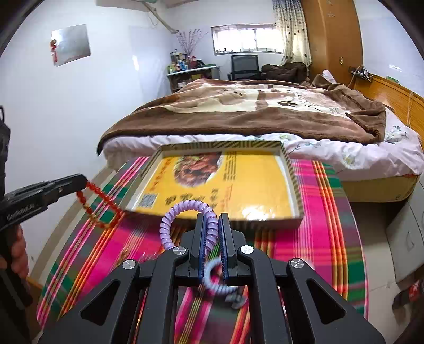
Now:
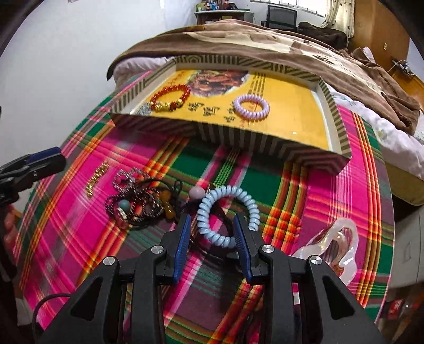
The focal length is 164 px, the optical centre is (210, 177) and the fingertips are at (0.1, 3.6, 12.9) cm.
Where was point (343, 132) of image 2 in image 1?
[299, 194]
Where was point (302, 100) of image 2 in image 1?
[267, 170]
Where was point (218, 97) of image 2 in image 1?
[202, 186]
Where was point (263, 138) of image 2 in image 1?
[236, 223]
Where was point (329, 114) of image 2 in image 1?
[289, 178]
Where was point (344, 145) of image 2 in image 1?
[300, 205]
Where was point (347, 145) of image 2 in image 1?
[301, 205]
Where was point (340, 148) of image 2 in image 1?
[298, 208]
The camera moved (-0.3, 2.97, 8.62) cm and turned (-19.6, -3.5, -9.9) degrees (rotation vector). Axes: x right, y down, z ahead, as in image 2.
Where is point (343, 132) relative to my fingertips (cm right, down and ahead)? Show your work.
Same point in image 1: (299, 194)
Lens distortion: too large to triangulate
Estimated depth ≈ 14.5 cm
Right of the camera ≈ 16.3 cm
Down from the camera ≈ -5.6 cm
From the fingertips = (right, down, depth) − fingertips = (16.3, -5.6, 14.5) − (0.1, 3.6, 12.9) = (16.2, -9.2, 1.6) cm
Is that point where the fingertips would close? no
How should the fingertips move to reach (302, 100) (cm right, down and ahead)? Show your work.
Same point in image 1: (267, 170)
Lens distortion: too large to triangulate
Estimated depth ≈ 22.6 cm
Right of the camera ≈ 15.7 cm
Down from the camera ≈ -13.3 cm
From the fingertips = (right, down, depth) − fingertips = (15.7, -13.3, 22.6) − (0.1, 3.6, 12.9) = (15.6, -16.9, 9.7) cm
Is that point where the fingertips would close? no
